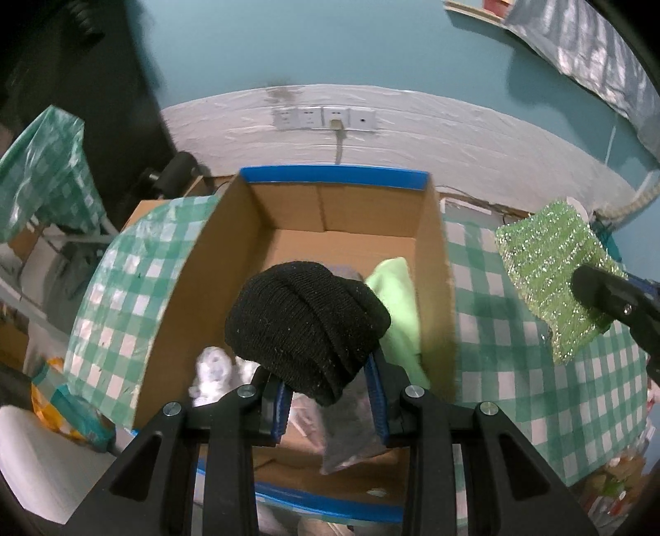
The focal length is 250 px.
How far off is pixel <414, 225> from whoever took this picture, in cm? 31.0 cm
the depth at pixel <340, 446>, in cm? 13.1 cm
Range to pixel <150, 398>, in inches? 6.2 in
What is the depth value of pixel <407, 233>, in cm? 32.8 cm
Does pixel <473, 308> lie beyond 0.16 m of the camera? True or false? True
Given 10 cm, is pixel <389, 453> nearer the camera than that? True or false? False
